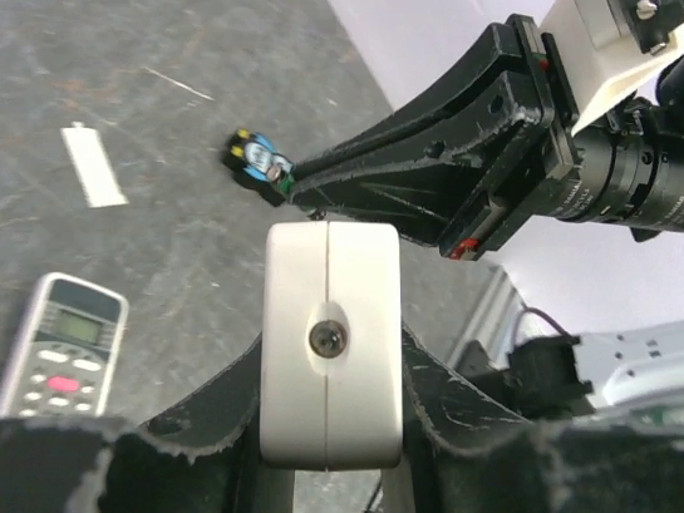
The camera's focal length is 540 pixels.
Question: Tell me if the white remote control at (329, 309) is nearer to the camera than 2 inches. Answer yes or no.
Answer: no

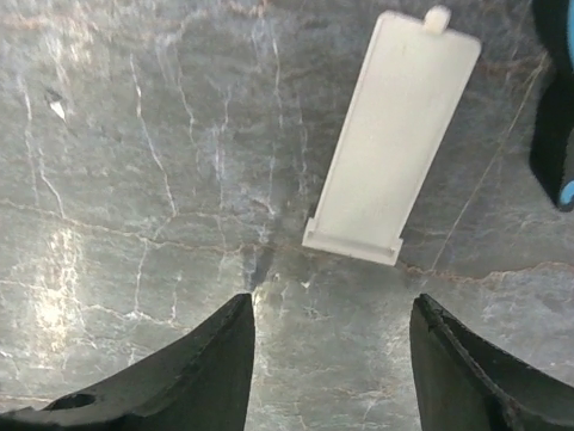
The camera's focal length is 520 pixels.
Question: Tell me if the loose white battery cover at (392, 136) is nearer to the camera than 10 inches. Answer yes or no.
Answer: yes

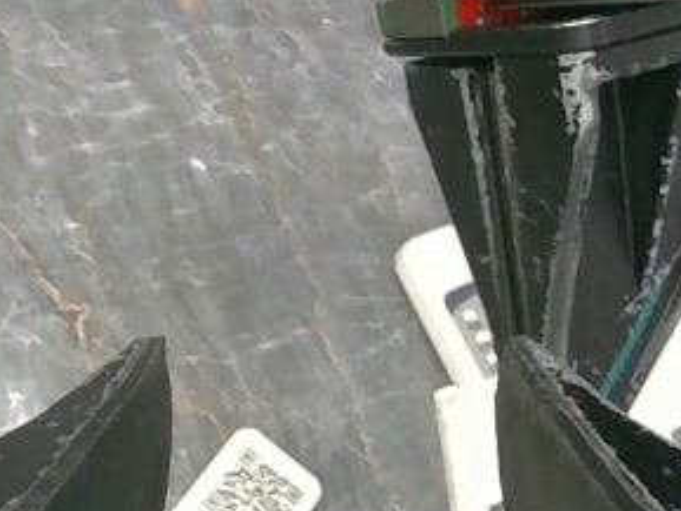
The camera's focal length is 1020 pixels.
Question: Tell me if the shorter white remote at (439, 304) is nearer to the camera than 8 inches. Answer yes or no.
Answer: no

